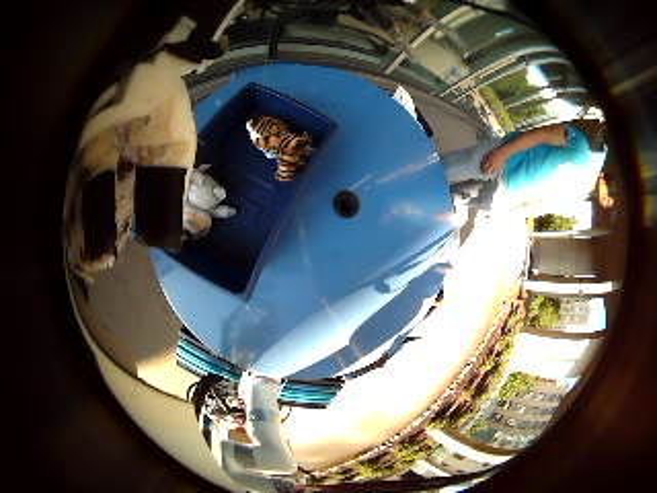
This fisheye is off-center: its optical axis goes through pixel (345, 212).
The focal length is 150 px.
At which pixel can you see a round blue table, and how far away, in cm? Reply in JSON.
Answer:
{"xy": [380, 257], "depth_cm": 43.8}

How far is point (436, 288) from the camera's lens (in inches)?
21.37

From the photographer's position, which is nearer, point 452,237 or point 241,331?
point 241,331

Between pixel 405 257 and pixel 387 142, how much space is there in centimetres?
38.6

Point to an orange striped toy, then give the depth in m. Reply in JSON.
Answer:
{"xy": [280, 144], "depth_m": 0.258}

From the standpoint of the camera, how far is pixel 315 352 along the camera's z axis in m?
0.353

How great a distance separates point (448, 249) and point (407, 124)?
0.545 metres

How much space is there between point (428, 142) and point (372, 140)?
0.309 m

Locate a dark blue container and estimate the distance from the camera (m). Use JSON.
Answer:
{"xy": [251, 196], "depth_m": 0.310}

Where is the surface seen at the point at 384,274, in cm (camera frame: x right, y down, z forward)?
(12.7, 13.6, 44.3)

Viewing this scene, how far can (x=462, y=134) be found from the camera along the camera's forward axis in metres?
2.010

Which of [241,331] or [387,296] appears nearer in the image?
[241,331]

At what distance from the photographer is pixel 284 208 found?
252 mm

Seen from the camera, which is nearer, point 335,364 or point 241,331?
point 241,331

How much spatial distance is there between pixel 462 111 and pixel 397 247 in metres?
3.055

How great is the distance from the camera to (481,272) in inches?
87.17

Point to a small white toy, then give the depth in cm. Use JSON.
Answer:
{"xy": [206, 200], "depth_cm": 22.8}

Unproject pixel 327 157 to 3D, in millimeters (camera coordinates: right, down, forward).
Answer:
(-40, -188, 386)

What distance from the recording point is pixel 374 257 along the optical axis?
430 mm

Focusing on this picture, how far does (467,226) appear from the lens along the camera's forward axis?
203.4cm

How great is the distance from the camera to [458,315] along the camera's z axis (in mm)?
1907
